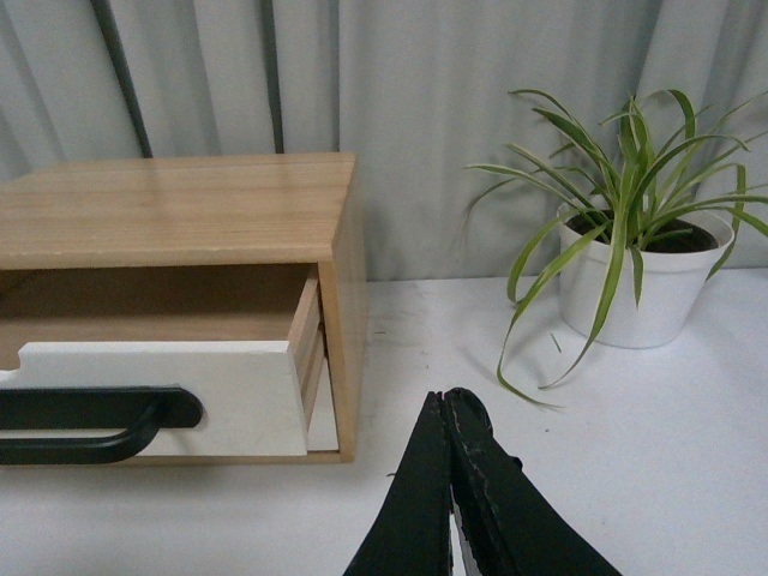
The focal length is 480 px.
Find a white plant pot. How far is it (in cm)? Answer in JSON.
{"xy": [673, 276], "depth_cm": 48.0}
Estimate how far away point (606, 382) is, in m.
0.499
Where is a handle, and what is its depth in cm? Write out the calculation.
Location: (142, 411)
Edges: (100, 389), (101, 462)
Span in the image = √((101 - 100)² + (462 - 389)²) = 73 px
Actual span ≈ 3.8 cm
Distance = focal length × actual span / span in the image = 480 × 3.8 / 73 = 25.0 cm
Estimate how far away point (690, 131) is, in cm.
54.1
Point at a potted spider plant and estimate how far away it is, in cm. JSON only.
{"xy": [639, 258], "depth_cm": 45.7}
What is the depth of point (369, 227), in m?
0.640
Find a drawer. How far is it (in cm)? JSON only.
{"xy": [211, 345], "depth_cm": 24.5}
